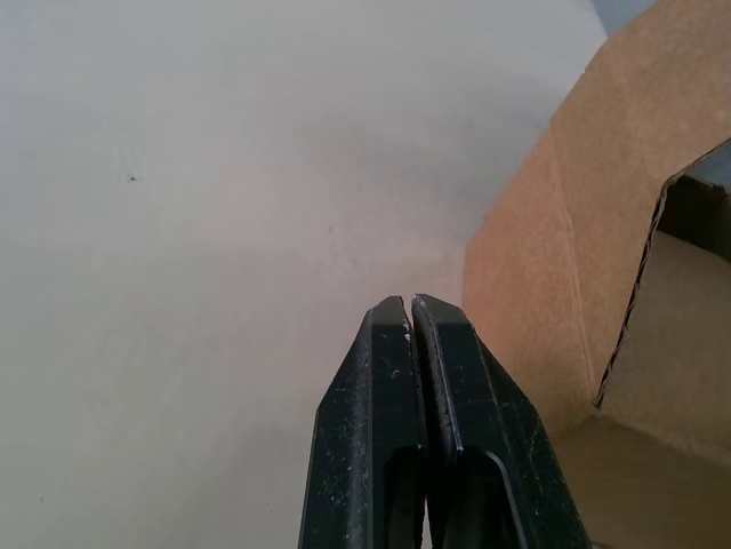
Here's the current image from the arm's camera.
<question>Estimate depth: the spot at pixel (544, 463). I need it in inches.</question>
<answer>approximately 2.2 inches</answer>
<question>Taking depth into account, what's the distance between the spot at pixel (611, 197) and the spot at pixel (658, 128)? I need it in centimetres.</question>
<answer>approximately 1.6 centimetres</answer>
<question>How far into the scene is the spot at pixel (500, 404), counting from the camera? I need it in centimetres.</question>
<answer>approximately 6.2 centimetres</answer>
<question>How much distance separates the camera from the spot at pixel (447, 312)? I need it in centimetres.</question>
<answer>approximately 7.9 centimetres</answer>
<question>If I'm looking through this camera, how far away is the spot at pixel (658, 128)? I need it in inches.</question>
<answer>approximately 3.6 inches</answer>
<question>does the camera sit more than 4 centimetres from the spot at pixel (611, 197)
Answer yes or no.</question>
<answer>yes</answer>
